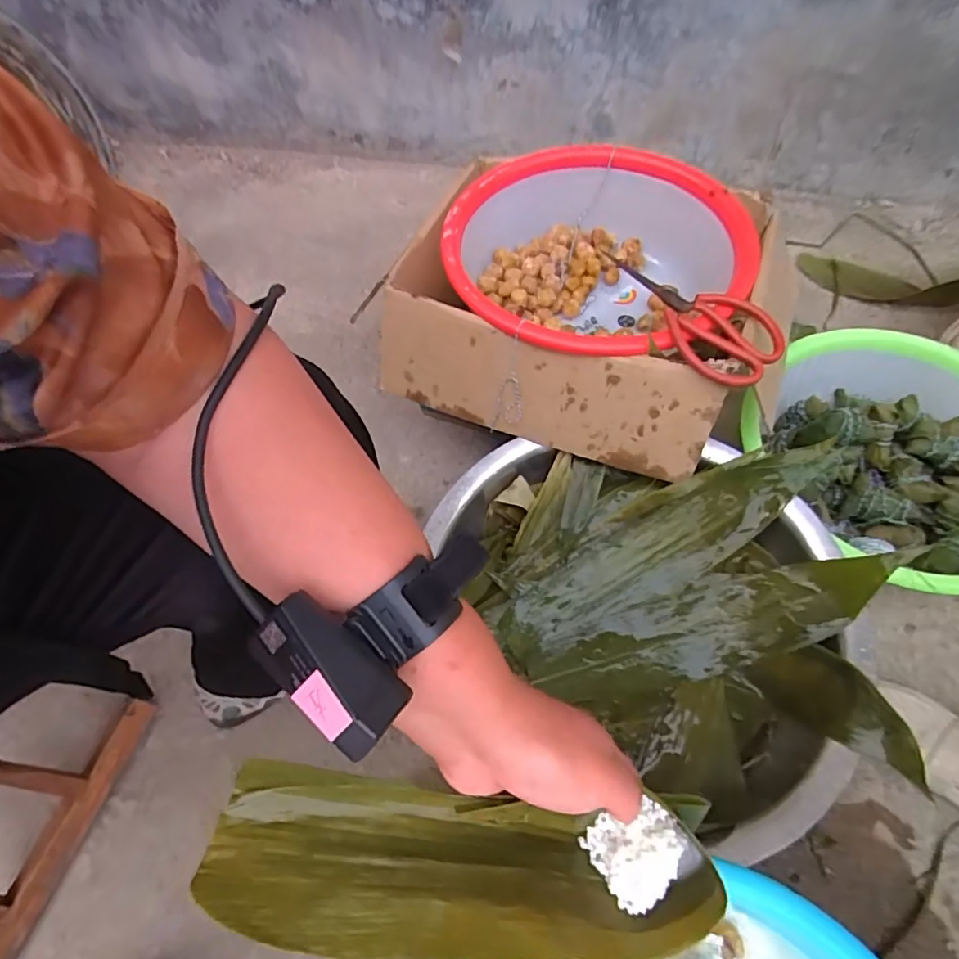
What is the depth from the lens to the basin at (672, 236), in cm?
72.7
